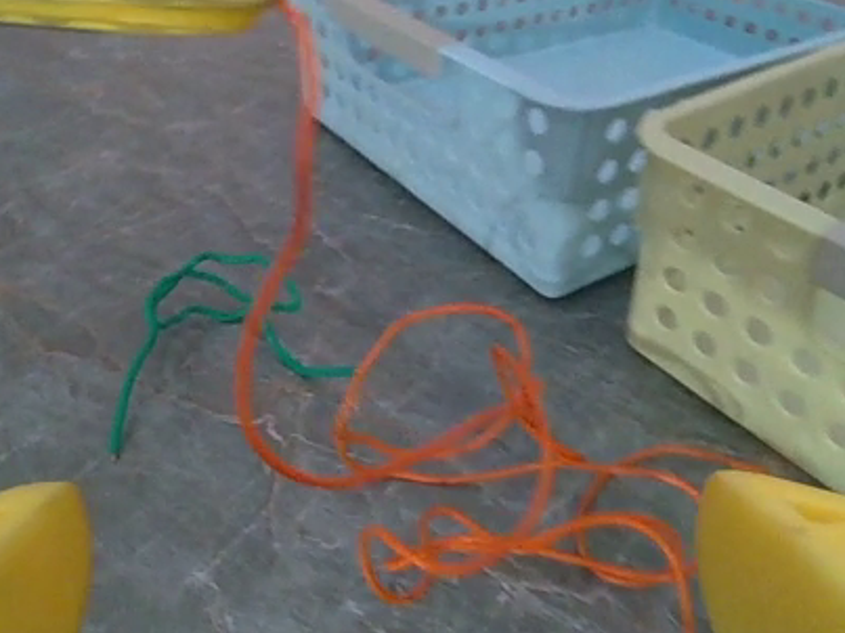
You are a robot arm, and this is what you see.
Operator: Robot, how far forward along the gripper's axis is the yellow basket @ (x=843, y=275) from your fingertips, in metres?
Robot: About 0.093 m along the axis.
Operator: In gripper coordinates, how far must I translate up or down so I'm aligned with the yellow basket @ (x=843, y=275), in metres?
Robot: Move 0.024 m down.
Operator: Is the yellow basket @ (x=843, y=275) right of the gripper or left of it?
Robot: Right, no doubt.
